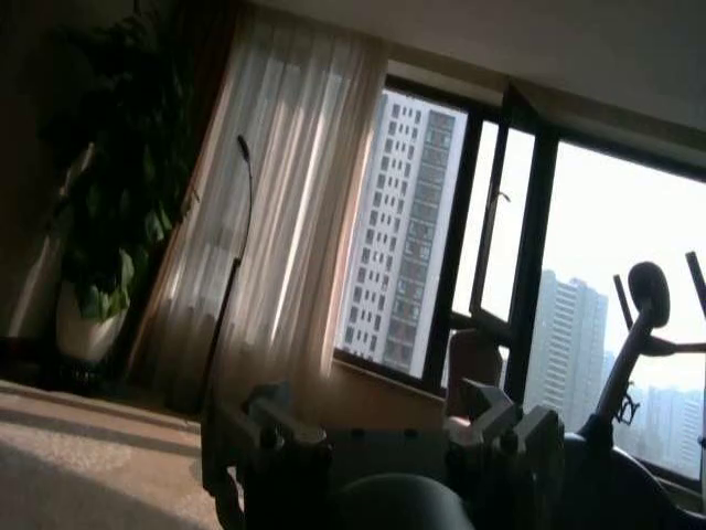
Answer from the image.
### Range to the point at column 614, row 222 in m?
2.74

### Need depth of the point at column 459, row 61 from the camera. Give it in m.
2.65

### Find the distance between the point at column 53, row 92 and the camera. Give it in m.
1.96

### Is the point at column 562, row 402 nearer the camera than the point at column 100, row 410, or is it the reverse?
point at column 100, row 410

